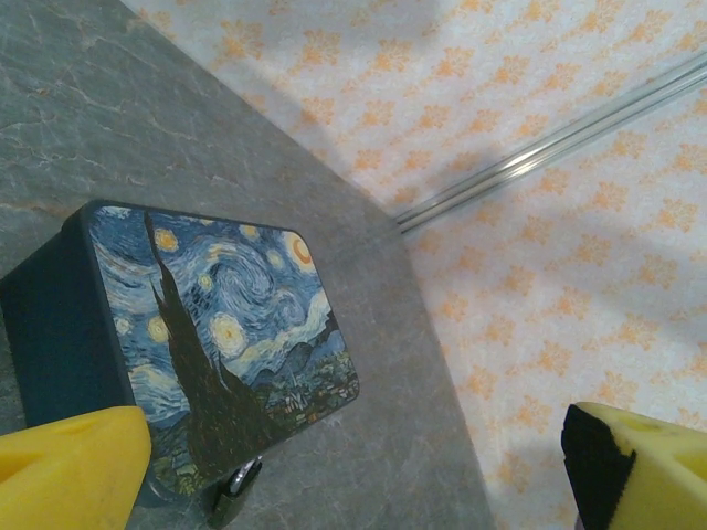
How would the fingertips need to move, in inches along the camera axes x right, y down, z forward, to reach the padlock? Give x, y, z.
Answer:
(-2.5, 3.5, 5.6)
